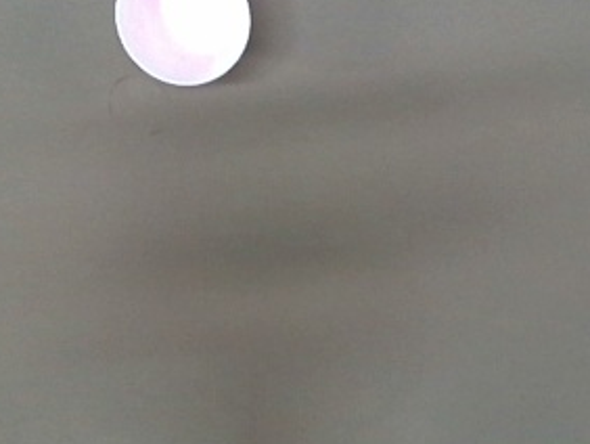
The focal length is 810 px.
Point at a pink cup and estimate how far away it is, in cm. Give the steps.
Location: (180, 7)
Edges: (116, 17), (250, 17)
Apparent size = 250 - 116 = 134 px
True size ≈ 8.3 cm
Distance = focal length · true size / apparent size = 810 · 8.3 / 134 = 50.2 cm
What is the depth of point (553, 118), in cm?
54.9
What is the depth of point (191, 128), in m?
0.56
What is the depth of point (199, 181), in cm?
57.2
